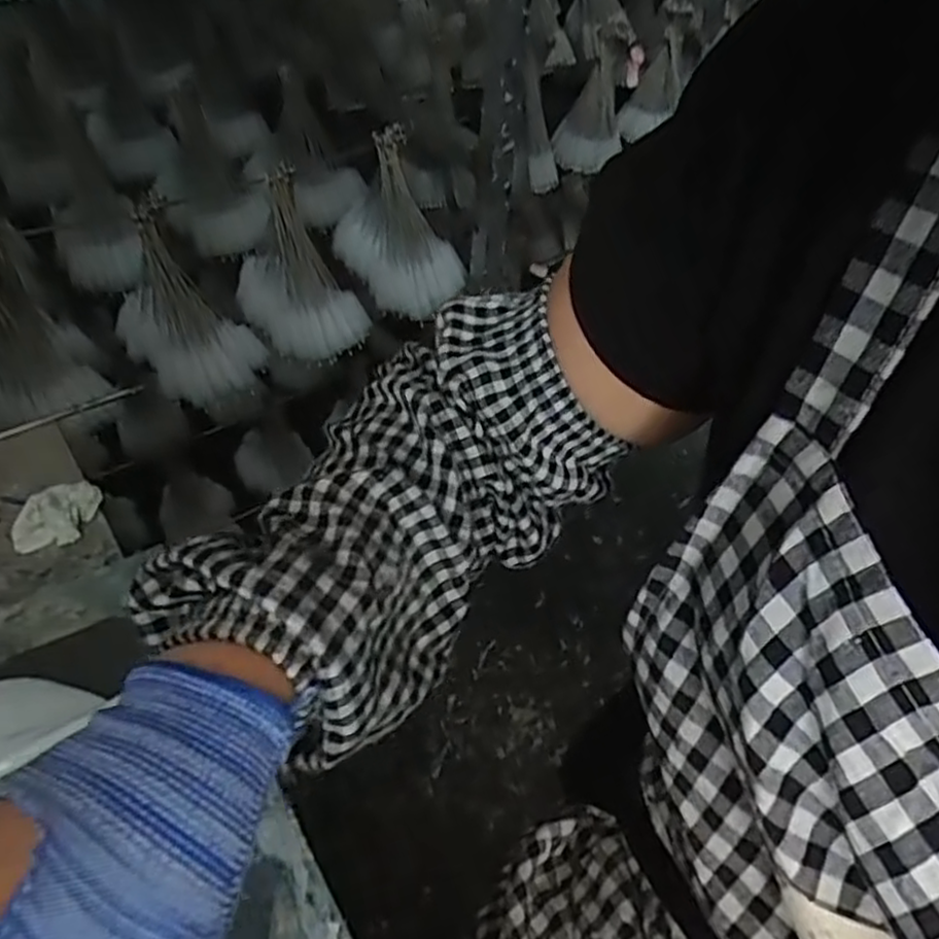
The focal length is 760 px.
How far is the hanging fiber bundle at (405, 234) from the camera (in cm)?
97.9
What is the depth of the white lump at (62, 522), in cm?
51.3
